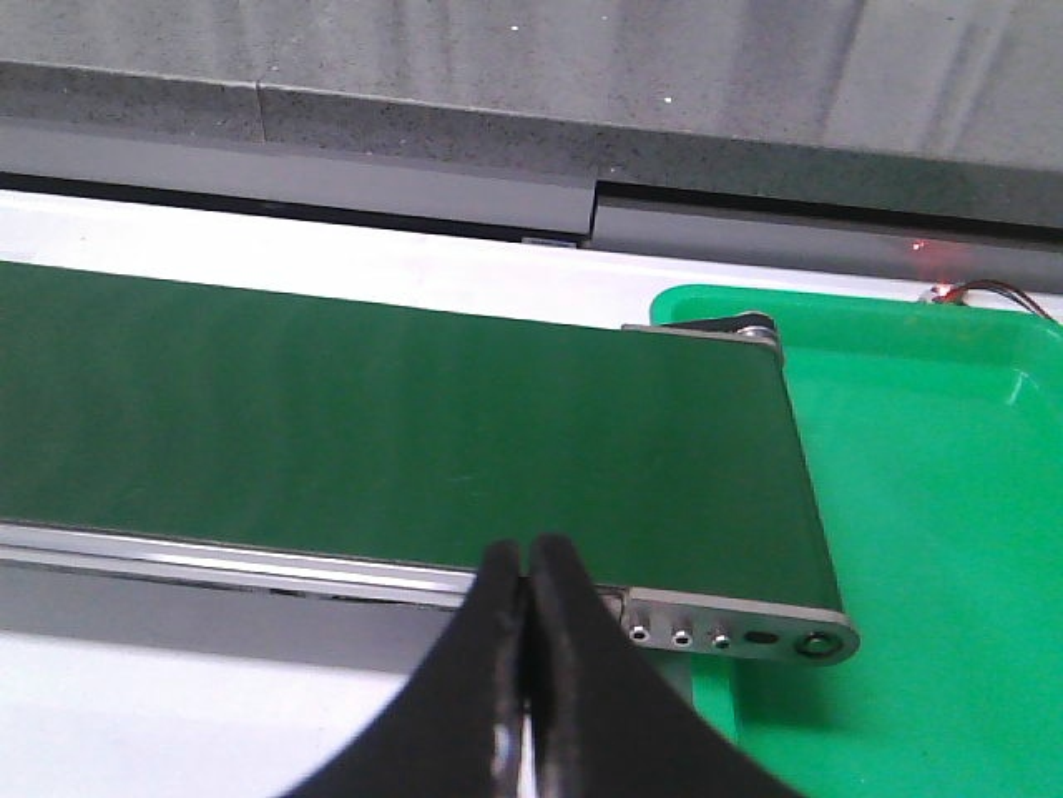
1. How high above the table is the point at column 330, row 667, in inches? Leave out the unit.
0.0
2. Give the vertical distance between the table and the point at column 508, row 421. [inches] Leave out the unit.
2.6
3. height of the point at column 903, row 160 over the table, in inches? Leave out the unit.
3.6
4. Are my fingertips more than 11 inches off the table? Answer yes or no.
no
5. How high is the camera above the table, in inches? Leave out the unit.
11.9
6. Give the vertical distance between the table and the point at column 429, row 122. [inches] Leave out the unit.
3.3
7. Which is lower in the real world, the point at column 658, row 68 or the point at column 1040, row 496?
point at column 1040, row 496
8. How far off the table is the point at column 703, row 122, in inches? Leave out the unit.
3.7
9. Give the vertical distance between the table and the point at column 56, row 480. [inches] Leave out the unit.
2.6
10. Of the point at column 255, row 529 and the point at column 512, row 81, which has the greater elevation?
point at column 512, row 81
